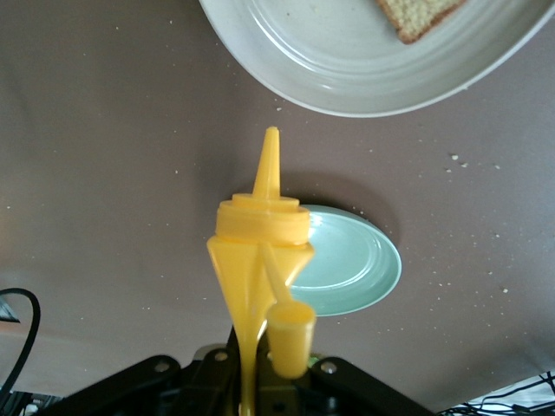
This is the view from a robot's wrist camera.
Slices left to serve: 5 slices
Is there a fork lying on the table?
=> No, there isn't.
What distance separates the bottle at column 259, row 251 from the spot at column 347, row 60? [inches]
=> It's about 5.9 inches.
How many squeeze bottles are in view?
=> There is one squeeze bottle.
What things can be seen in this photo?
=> A yellow squeeze bottle, a white plate with a piece of bread, a small light green dish, crumbs, some black cables and part of a black gripper are in view.
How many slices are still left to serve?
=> 5 slices
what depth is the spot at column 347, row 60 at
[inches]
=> Estimated at 8.6 inches.
